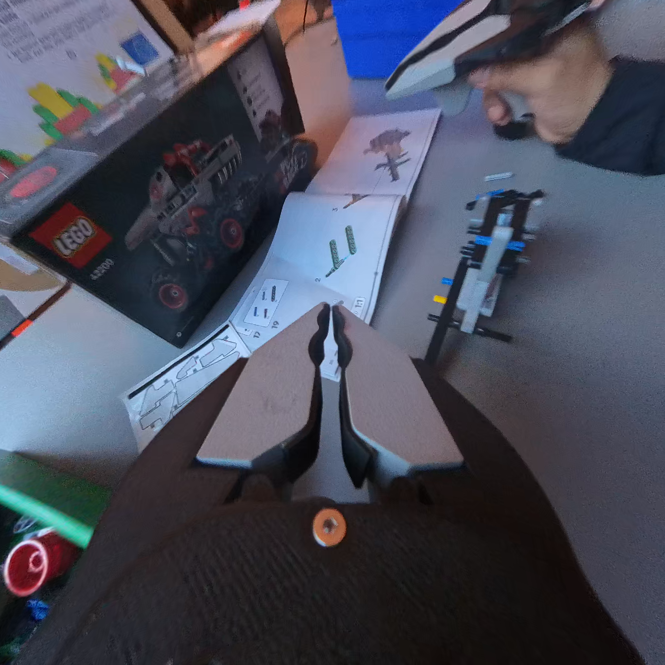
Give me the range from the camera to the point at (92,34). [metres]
around 0.272m

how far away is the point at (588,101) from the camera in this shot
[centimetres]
around 23.8cm

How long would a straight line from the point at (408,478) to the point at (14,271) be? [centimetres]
around 36.1cm

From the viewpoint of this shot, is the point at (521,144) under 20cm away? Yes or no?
no

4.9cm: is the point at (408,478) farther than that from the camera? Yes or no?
yes

